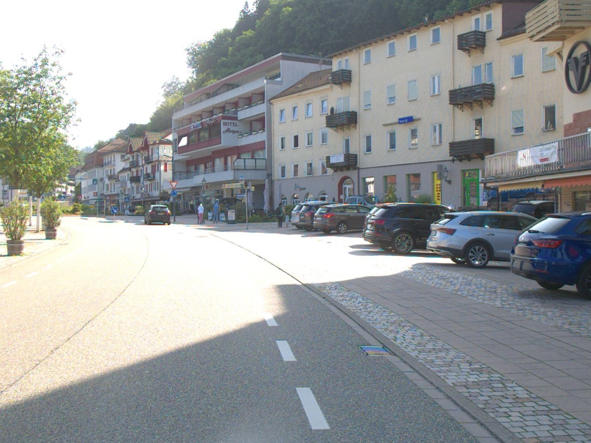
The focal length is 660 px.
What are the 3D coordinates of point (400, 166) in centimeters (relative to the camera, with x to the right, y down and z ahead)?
(870, -434, 5439)

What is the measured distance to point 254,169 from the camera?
71.7 m

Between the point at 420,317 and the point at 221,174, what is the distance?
6472 centimetres

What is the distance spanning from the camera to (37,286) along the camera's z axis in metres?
13.9

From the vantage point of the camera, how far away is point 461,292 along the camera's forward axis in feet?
40.0

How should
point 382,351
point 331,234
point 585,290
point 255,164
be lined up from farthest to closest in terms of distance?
point 255,164, point 331,234, point 585,290, point 382,351

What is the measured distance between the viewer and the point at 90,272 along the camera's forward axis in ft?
53.3

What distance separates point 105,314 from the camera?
31.6 ft

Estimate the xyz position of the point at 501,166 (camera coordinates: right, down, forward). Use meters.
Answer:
(8.01, -2.07, 25.76)

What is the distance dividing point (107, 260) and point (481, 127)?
113ft

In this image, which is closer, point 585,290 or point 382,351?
point 382,351

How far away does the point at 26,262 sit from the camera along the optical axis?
66.6 ft

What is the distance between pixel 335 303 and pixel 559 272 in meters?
3.74

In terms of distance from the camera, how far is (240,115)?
7816 centimetres

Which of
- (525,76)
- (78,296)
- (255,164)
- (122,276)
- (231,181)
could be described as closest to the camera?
(78,296)

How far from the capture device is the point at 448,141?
1974 inches

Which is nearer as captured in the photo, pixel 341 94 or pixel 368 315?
pixel 368 315

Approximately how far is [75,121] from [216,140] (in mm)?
50396

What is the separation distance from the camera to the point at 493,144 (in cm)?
4665

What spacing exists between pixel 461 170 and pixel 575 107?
24576 mm

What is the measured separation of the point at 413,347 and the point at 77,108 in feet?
81.5

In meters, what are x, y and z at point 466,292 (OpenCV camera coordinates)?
(3.14, 1.24, 12.18)

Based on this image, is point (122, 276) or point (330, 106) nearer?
point (122, 276)
